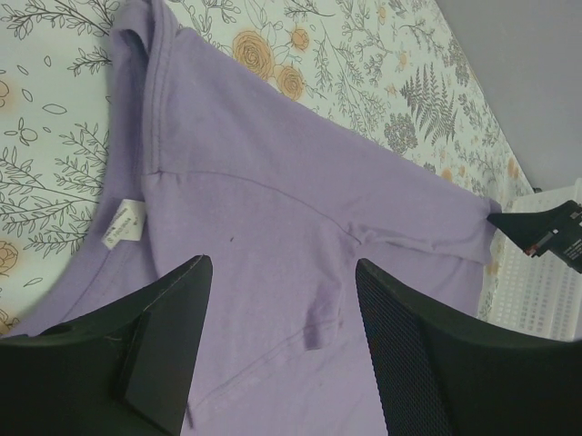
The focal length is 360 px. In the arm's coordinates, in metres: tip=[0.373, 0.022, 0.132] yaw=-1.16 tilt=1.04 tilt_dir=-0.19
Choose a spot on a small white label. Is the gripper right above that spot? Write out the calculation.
Small white label: pixel (125, 227)
Where the gripper would land: (160, 238)
Error right in the picture ≈ -0.022 m
Error up in the picture ≈ 0.009 m
Picture right, in the arm's axes = (cos(yaw), sin(yaw)) = (cos(-1.16), sin(-1.16)) = (0.399, -0.917)
Picture up, in the arm's axes = (-sin(yaw), cos(yaw)) = (0.917, 0.399)
Move = error right × picture right + error up × picture up = -0.022 × (0.399, -0.917) + 0.009 × (0.917, 0.399) = (-0.001, 0.024) m
Target = tip + move = (0.373, 0.022) + (-0.001, 0.024) = (0.372, 0.046) m
Length of the move = √((-0.001)² + 0.024²) = 0.024 m
Lined up (within 0.02 m)? 0.024 ≥ 0.02, so no
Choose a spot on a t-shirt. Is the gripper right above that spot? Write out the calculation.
T-shirt: pixel (251, 182)
Where the gripper would land: (160, 238)
Error right in the picture ≈ 0.073 m
Error up in the picture ≈ 0.038 m
Picture right, in the arm's axes = (cos(yaw), sin(yaw)) = (cos(-1.16), sin(-1.16)) = (0.399, -0.917)
Picture up, in the arm's axes = (-sin(yaw), cos(yaw)) = (0.917, 0.399)
Move = error right × picture right + error up × picture up = 0.073 × (0.399, -0.917) + 0.038 × (0.917, 0.399) = (0.064, -0.052) m
Target = tip + move = (0.373, 0.022) + (0.064, -0.052) = (0.437, -0.030) m
Length of the move = √(0.064² + (-0.052)²) = 0.082 m
Lined up (within 0.02 m)? 0.082 ≥ 0.02, so no
